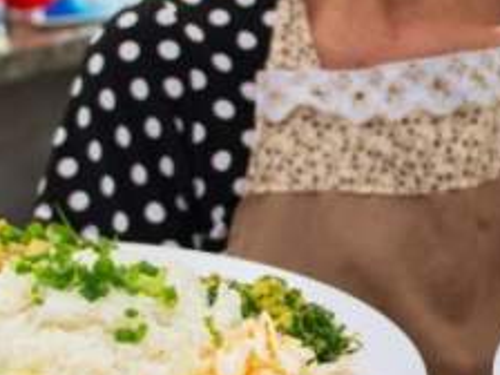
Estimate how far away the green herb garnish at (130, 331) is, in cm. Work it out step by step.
Endpoints: (114, 337), (147, 330)
True size ≈ 2.1 cm
Size in pixels = √((147 - 114)² + (337 - 330)²) = 34 px
Focal length ≈ 1540 px
Distance from the camera = focal length · true size / size in pixels = 1540 · 2.1 / 34 = 95.1 cm
